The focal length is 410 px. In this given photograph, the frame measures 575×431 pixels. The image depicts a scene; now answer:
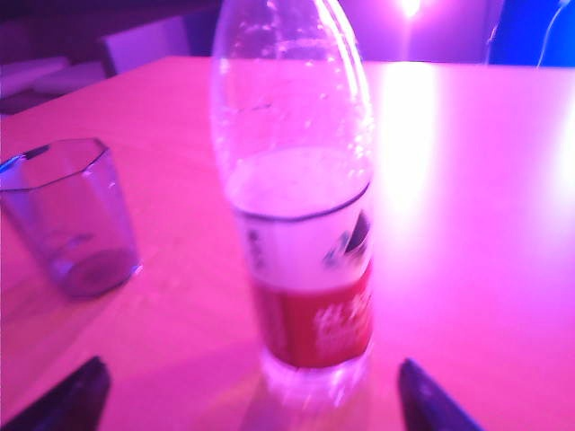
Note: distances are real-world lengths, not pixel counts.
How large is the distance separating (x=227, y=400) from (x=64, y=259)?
0.158 meters

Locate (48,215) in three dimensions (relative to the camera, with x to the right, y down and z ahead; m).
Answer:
(-0.163, 0.001, 0.274)

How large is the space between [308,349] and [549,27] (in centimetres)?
116.2

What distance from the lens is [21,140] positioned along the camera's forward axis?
0.693 meters

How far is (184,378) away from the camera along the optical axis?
0.258 metres

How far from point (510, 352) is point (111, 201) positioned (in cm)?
28.7

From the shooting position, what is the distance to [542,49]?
3.423ft

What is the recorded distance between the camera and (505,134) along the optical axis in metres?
0.512

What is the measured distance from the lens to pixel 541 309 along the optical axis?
276mm

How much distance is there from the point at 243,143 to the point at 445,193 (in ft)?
1.008

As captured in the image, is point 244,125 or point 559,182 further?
point 559,182

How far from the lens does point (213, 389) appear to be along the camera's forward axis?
250 millimetres

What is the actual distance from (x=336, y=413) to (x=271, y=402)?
0.124ft

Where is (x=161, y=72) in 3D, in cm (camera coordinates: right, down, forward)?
(-32.5, -35.2, 101.6)

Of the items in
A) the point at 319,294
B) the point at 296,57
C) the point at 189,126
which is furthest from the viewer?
the point at 189,126

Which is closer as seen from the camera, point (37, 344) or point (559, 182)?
point (37, 344)

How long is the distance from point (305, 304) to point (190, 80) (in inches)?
33.29

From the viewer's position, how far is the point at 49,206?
272 millimetres

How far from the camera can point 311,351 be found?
0.198 meters

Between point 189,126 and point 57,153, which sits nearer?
point 57,153

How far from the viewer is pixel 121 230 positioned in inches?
12.51

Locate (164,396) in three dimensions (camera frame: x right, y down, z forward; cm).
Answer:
(-7.7, 11.1, 24.9)

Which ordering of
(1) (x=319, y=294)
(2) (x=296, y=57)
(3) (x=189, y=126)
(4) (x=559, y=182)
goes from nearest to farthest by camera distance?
(2) (x=296, y=57) < (1) (x=319, y=294) < (4) (x=559, y=182) < (3) (x=189, y=126)
